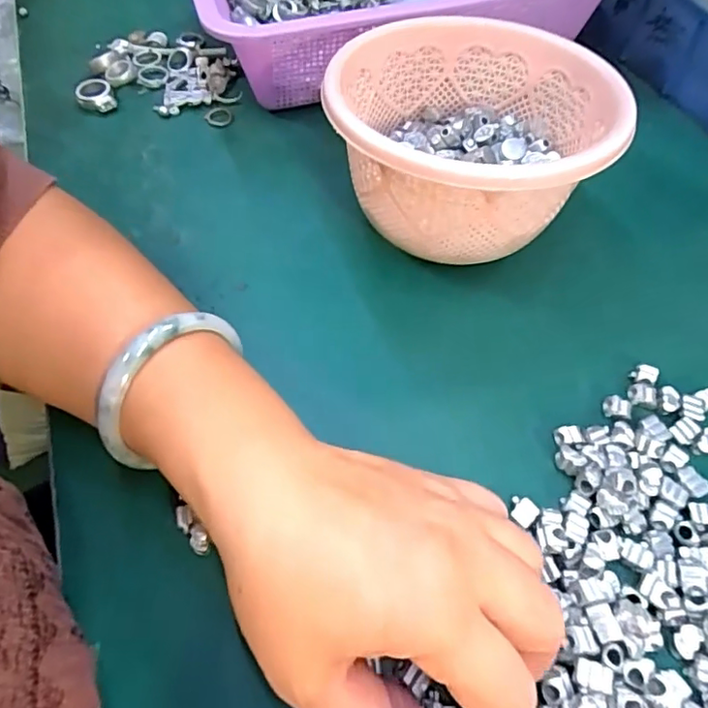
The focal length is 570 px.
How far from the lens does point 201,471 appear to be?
195 millimetres

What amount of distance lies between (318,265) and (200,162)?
0.12 m

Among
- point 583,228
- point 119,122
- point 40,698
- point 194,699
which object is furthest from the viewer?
point 119,122

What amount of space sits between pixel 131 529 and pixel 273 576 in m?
0.10

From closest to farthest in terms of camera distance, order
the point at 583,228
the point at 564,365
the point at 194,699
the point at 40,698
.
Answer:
the point at 40,698 → the point at 194,699 → the point at 564,365 → the point at 583,228

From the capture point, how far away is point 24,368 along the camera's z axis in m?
0.24

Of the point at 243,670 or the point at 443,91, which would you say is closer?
the point at 243,670

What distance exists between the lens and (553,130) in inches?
12.57

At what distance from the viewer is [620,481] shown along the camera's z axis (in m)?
0.25

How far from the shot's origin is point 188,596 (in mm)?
236

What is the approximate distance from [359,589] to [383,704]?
4.4 cm

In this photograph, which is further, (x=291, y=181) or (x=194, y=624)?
(x=291, y=181)

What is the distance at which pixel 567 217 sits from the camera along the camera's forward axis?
330 millimetres

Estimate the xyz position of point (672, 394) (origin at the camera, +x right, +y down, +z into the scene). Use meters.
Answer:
(0.148, 0.016, 0.281)

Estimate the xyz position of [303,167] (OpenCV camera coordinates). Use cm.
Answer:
(-3.4, -12.7, 36.6)

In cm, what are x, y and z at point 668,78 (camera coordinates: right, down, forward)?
(22.7, -20.0, 39.9)

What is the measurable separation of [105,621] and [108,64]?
0.37m

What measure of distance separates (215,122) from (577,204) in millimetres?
252

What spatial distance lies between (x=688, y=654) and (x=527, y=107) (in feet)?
0.90

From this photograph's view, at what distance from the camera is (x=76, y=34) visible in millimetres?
446

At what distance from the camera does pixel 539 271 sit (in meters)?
0.32

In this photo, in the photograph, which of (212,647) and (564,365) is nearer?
(212,647)

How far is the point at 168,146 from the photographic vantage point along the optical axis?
369 millimetres
